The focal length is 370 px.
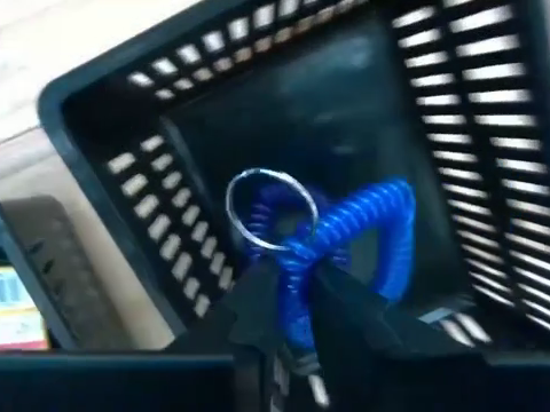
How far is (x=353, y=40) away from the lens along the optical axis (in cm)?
13.1

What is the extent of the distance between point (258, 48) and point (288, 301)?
7.6 centimetres

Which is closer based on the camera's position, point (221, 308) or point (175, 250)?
point (221, 308)

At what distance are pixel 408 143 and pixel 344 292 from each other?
0.087 metres

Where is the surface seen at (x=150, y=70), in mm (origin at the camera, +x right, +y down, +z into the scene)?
(-30, -33, 89)

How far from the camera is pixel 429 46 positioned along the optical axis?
11.8 cm

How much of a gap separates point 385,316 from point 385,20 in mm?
104

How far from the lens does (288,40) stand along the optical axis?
0.121 meters

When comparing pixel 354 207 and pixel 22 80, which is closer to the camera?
pixel 354 207

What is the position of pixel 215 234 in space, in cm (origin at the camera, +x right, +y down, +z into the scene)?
(-2.3, 1.1, 14.3)

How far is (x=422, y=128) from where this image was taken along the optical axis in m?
0.140

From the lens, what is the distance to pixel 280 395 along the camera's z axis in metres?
0.147

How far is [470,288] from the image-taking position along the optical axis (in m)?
0.163

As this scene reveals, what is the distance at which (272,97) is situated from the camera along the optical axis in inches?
5.31

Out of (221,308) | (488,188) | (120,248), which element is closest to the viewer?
(221,308)

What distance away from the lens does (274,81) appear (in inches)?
5.25

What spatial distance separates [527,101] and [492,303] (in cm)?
9.1

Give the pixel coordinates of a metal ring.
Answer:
[273, 208]
